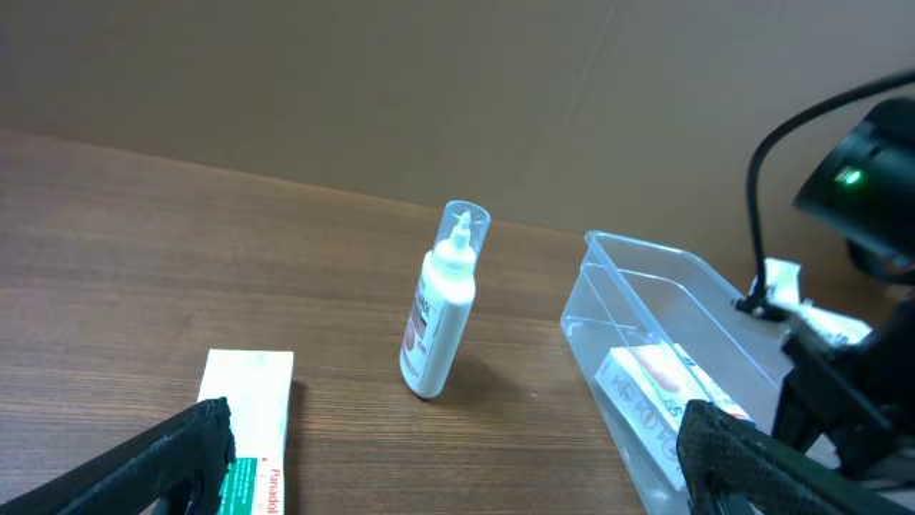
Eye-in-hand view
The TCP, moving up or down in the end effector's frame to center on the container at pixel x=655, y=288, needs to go 0.162 m down.
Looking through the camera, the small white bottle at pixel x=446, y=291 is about 0.288 m away.
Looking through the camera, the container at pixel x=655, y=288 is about 0.471 m away.
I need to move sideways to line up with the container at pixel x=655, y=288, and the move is 0.199 m to the right.
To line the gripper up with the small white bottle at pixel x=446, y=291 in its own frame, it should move 0.007 m to the left and 0.072 m down.
